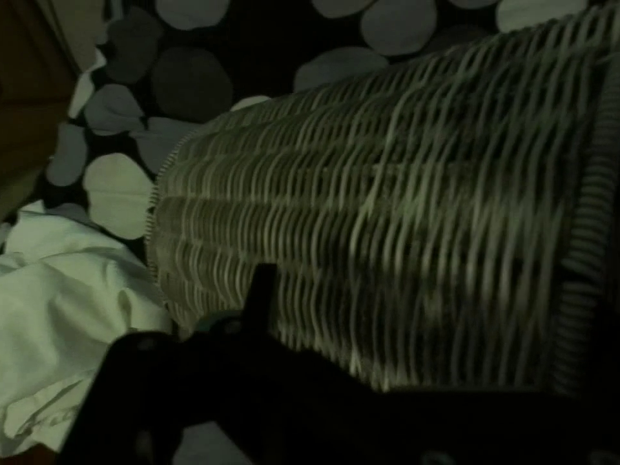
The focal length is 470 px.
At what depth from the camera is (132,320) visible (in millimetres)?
496

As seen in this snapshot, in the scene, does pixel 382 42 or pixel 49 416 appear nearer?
pixel 382 42

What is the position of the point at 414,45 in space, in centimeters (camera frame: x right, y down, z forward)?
(7.9, -14.3, 36.1)

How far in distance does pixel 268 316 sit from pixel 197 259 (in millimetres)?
153

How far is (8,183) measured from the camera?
68.47 inches

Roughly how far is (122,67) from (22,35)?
1.14 m

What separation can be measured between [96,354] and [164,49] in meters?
0.31

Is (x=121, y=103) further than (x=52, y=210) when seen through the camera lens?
No

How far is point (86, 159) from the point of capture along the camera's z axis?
0.52 metres

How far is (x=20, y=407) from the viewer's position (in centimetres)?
47.5

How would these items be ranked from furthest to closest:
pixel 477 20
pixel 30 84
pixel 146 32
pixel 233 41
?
pixel 30 84
pixel 146 32
pixel 233 41
pixel 477 20

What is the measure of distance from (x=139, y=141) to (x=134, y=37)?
99 millimetres

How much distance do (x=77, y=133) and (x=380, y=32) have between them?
34.7 cm

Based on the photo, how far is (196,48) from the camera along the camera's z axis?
428 millimetres

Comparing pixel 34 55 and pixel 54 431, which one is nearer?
pixel 54 431

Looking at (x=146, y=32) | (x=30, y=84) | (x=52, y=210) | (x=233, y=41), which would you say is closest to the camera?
(x=233, y=41)

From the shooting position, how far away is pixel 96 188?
0.52m

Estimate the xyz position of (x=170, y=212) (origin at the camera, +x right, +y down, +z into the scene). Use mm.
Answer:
(-89, -13, 304)

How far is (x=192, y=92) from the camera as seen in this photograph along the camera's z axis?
0.45 m

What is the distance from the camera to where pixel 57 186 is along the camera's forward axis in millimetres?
552

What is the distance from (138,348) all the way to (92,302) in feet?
1.40

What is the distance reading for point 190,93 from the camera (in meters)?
0.45

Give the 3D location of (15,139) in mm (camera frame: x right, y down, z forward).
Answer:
(-766, -243, 1243)
